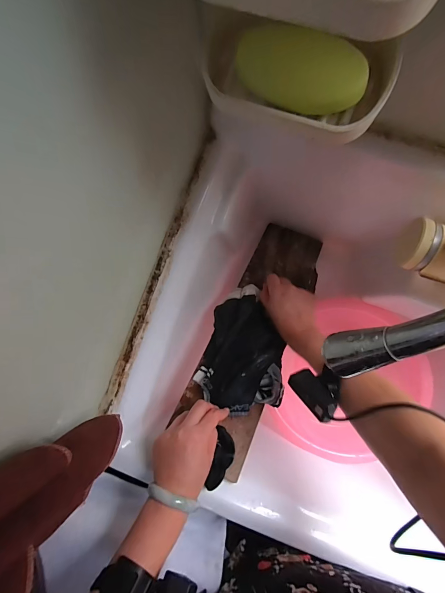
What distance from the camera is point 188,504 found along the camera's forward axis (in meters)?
0.378

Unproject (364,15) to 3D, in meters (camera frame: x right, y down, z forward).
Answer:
(0.066, -0.131, 0.143)

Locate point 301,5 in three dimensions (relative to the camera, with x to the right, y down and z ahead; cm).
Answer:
(3.8, -14.1, 14.8)

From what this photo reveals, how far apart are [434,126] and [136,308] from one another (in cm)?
43.0

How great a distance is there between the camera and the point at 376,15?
0.141 metres

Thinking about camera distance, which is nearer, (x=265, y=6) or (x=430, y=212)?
(x=265, y=6)

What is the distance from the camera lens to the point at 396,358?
0.196m

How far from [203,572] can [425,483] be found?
0.325 m

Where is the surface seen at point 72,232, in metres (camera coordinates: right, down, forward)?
(-0.172, -0.073, 0.351)

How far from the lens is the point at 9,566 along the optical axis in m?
0.203

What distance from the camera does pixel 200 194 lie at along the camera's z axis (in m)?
0.455

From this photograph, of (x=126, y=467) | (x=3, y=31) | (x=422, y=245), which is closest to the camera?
(x=3, y=31)

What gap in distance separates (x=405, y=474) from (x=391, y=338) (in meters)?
0.196

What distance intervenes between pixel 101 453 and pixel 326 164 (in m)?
0.563

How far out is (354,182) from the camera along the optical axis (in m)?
0.548

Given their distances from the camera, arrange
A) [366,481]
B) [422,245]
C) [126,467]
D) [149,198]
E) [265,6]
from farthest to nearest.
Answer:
[366,481], [126,467], [149,198], [422,245], [265,6]

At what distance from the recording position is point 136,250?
1.389 feet

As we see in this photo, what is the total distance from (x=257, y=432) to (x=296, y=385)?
0.223 meters

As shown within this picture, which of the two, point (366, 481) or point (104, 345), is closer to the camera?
point (104, 345)

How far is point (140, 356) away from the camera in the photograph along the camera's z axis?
0.461 meters

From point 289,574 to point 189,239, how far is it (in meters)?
0.437

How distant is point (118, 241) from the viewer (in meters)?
0.402

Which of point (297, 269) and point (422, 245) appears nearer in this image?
point (422, 245)
